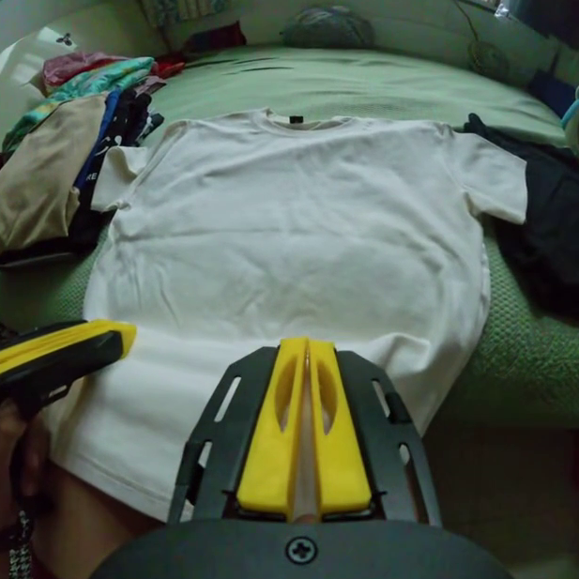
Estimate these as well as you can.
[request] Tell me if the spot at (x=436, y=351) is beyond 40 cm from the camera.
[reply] No.
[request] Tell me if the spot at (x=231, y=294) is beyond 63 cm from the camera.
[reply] No.
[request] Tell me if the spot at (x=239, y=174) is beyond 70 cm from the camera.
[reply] No.
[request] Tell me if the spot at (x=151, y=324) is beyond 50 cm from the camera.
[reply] No.
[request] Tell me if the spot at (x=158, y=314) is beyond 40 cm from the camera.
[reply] No.
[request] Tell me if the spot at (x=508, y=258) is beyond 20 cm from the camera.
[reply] Yes.
